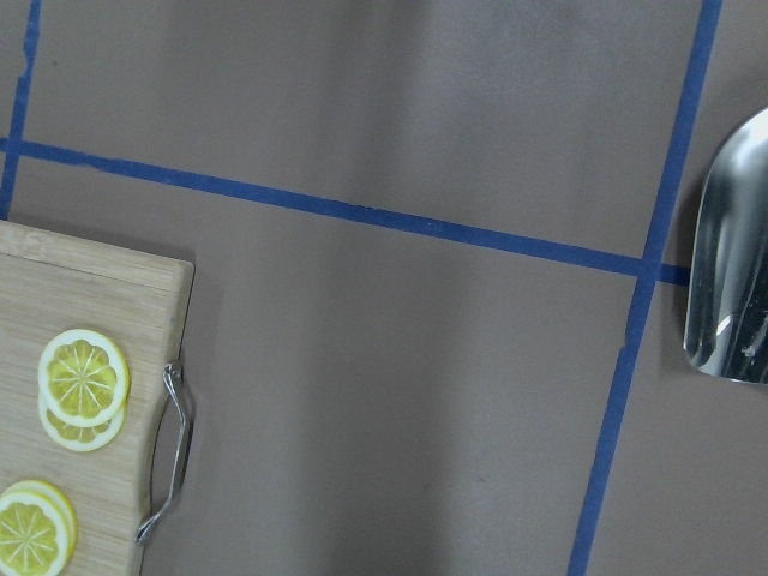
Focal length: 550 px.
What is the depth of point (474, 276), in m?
0.319
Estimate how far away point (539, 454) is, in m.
0.318
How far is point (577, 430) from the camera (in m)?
0.314
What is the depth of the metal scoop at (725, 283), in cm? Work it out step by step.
Real size ≈ 12.1 cm
Endpoints: (725, 140), (725, 377)
Size in pixels = 377 - 140 = 237 px
Depth = focal length × real size / size in pixels = 550 × 12.1 / 237 = 28.1 cm
